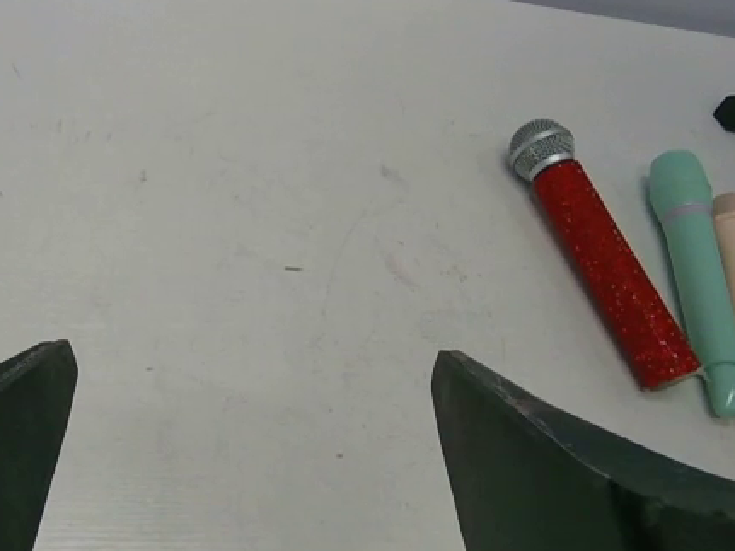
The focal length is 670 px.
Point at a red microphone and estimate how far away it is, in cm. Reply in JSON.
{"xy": [657, 352], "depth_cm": 46.0}
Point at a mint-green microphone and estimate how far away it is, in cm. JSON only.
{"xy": [679, 191], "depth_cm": 54.9}
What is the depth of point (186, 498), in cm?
36.8
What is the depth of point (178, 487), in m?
0.37
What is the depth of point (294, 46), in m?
0.58
